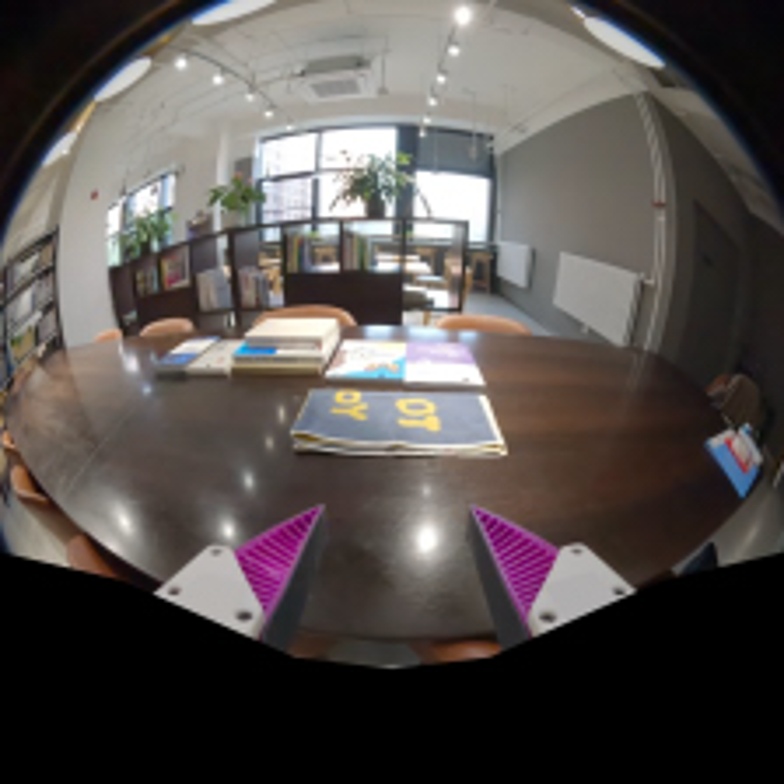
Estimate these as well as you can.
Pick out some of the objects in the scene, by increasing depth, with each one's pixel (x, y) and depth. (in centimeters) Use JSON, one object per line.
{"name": "stack of books", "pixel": [463, 425], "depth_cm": 54.5}
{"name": "stack of books", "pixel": [274, 344], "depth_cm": 74.6}
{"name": "brown chair", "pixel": [470, 323], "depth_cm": 112.6}
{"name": "brown chair", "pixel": [166, 327], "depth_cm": 113.1}
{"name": "brown chair", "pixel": [341, 316], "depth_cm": 114.2}
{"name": "green potted plant", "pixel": [372, 180], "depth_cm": 152.2}
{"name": "green potted plant", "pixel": [236, 201], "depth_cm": 164.1}
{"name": "dark wooden bookshelf", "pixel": [369, 295], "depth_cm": 177.6}
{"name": "white radiator", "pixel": [607, 299], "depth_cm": 225.6}
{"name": "white radiator", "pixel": [512, 260], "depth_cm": 460.8}

